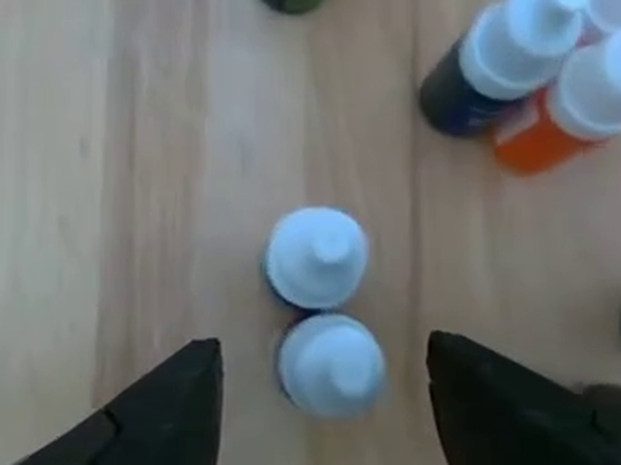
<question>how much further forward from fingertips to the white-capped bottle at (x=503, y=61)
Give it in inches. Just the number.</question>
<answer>0.6</answer>
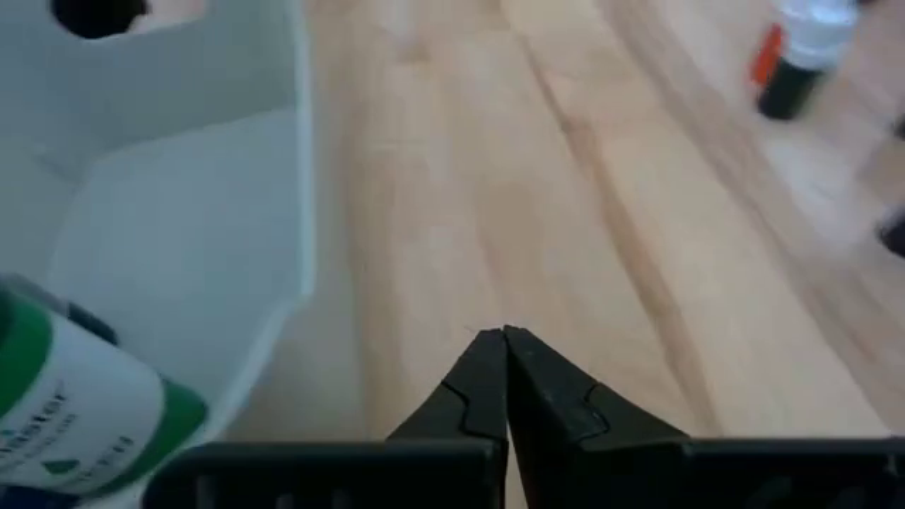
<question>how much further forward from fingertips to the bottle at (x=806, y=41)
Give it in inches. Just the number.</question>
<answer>3.3</answer>
